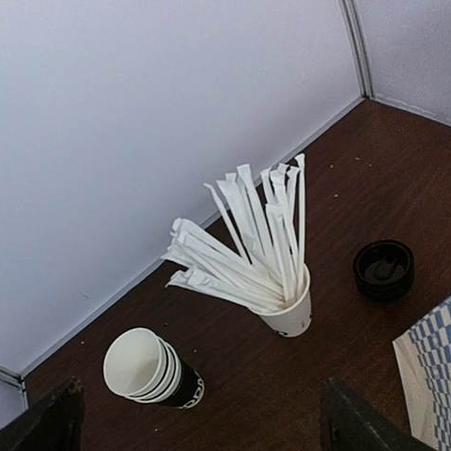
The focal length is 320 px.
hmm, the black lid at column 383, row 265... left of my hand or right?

I'd say right.

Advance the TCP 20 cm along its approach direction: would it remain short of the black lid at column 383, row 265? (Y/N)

Y.

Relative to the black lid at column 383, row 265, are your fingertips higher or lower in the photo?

In the photo, the fingertips appear lower than the black lid at column 383, row 265.

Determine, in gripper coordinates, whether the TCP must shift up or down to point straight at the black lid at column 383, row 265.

Go down.

